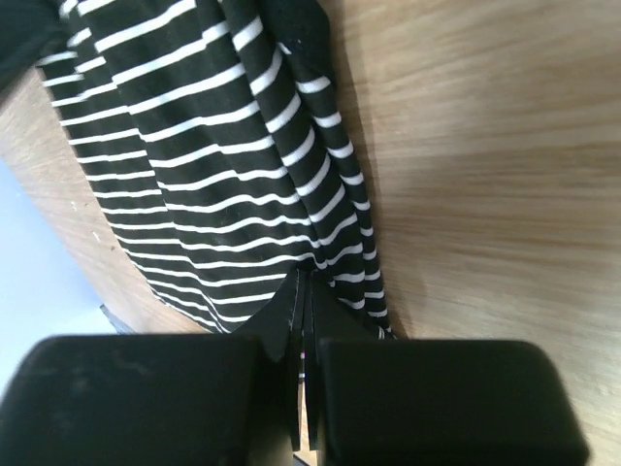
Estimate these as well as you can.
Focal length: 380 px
What side-to-side motion aligns the claw with the striped fabric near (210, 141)? Answer: 3.4 centimeters left to line up with the striped fabric.
